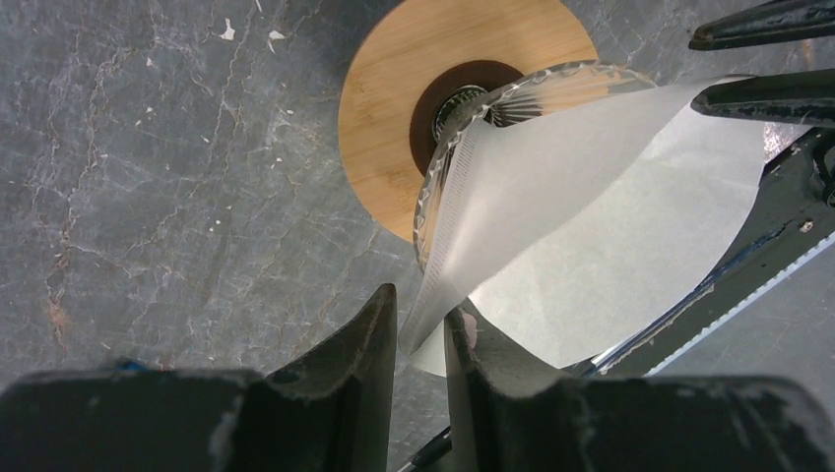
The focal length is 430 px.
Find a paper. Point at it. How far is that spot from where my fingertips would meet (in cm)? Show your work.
Where the fingertips would meet: pixel (418, 290), depth ≈ 14.9 cm
Paper: pixel (651, 172), depth ≈ 13.9 cm
Ahead = object depth - fingertip depth = 13.9 - 14.9 = -1.0 cm
Right of the fingertips ≈ 7.7 cm
Down from the fingertips ≈ -4.0 cm
Straight-line distance = sqrt(ahead^2 + right^2 + down^2) = sqrt((-1.0)^2 + 7.7^2 + (-4.0)^2) = 8.7 cm
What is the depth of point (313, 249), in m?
0.30
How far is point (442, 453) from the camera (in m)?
0.44
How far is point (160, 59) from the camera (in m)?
0.23
